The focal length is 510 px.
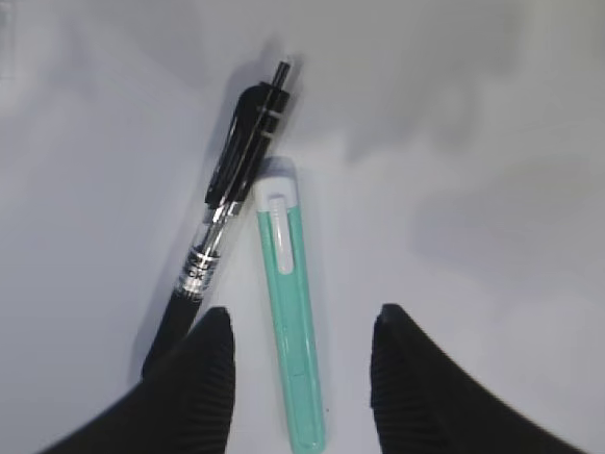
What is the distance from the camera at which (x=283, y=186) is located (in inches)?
7.18

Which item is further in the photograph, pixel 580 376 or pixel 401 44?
pixel 580 376

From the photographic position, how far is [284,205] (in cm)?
18.4

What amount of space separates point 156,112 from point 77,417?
13.0 cm

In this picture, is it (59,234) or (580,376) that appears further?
(580,376)

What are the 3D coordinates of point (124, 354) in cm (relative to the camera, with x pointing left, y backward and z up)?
(7.1, -20.8, -5.1)

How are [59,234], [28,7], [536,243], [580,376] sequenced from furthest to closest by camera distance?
[580,376], [536,243], [59,234], [28,7]

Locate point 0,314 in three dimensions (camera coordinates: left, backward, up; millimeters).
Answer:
(115, -197, -33)

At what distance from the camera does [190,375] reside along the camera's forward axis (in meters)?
0.087

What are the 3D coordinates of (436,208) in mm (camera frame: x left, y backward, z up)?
(-53, -202, 7)

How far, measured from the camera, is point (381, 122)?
0.190m

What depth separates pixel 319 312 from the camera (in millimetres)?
211

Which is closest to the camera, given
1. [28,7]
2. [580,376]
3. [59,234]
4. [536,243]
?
[28,7]

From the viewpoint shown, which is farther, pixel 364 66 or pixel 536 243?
pixel 536 243

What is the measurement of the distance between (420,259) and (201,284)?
8.7cm

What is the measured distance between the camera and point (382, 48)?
0.597ft

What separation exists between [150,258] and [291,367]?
0.070 metres

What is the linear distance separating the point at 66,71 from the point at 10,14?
0.024m

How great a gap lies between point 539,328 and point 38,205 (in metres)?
0.208

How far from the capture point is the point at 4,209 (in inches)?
7.31

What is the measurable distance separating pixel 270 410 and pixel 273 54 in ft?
0.481

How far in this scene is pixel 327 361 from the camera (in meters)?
0.218

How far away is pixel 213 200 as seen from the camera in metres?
0.186
